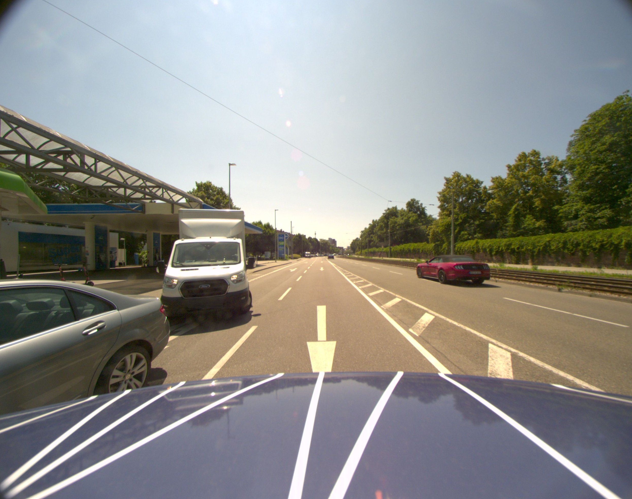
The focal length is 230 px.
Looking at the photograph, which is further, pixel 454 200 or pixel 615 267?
pixel 454 200

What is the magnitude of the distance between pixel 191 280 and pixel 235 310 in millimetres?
1202

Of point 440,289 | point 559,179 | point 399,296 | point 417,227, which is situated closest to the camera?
point 399,296

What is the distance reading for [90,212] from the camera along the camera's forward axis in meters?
18.2

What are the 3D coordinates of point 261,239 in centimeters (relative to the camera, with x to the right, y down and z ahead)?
(-1495, -258, 6429)

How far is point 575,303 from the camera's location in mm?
6951

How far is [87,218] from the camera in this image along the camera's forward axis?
19.8 metres

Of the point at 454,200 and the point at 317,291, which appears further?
the point at 454,200

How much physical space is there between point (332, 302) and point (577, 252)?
23858mm

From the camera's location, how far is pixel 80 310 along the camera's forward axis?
228 centimetres

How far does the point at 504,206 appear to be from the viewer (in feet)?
106

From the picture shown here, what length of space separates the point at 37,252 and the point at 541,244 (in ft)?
158

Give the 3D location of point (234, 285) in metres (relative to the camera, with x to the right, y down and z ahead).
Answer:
(-2.05, 0.92, 5.88)

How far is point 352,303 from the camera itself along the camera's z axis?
7.57 metres

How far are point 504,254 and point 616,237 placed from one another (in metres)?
10.3

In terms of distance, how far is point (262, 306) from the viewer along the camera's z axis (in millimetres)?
7750

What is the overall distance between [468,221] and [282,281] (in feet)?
112

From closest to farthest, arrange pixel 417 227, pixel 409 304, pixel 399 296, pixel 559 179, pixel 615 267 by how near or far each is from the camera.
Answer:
pixel 409 304 → pixel 399 296 → pixel 615 267 → pixel 559 179 → pixel 417 227

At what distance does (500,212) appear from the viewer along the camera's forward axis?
106 feet

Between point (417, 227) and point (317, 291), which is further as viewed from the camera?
point (417, 227)

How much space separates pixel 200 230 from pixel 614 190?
30228mm

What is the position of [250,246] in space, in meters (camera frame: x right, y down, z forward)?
(-18.03, -0.66, 64.64)

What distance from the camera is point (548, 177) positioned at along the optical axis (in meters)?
28.3
